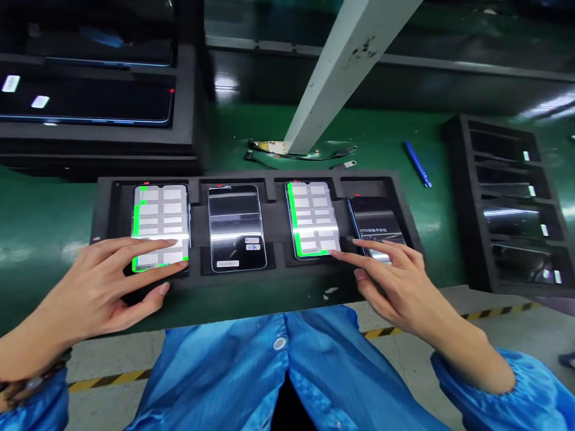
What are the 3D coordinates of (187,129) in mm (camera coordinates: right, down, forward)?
(-106, -120, 185)

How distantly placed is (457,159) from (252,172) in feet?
1.495

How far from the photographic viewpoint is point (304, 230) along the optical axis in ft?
0.987

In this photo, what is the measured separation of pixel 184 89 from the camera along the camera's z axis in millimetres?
195

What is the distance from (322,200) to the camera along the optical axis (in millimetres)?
321

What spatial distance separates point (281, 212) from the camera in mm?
313

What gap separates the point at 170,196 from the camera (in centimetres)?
26.2

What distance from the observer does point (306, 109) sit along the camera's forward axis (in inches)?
9.62

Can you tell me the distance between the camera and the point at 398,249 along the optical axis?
251 mm

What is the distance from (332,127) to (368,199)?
0.231 metres

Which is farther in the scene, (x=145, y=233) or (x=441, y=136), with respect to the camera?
(x=441, y=136)

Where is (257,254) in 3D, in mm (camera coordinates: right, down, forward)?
(-45, 76, 273)

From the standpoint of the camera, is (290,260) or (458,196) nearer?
(290,260)

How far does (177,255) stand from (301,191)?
22.9 cm

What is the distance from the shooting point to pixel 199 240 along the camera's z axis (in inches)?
10.46

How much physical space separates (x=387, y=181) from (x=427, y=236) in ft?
0.520

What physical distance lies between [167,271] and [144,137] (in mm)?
201

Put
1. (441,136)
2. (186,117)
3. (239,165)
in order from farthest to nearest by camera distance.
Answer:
(441,136) → (239,165) → (186,117)

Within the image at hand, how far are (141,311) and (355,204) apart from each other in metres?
0.355

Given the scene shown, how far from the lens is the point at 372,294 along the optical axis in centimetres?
22.9

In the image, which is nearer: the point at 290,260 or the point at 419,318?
the point at 419,318

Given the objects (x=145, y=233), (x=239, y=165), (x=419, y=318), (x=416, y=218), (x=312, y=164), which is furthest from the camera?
(x=416, y=218)

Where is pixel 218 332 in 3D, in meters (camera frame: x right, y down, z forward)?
(-0.129, 0.286, 0.335)
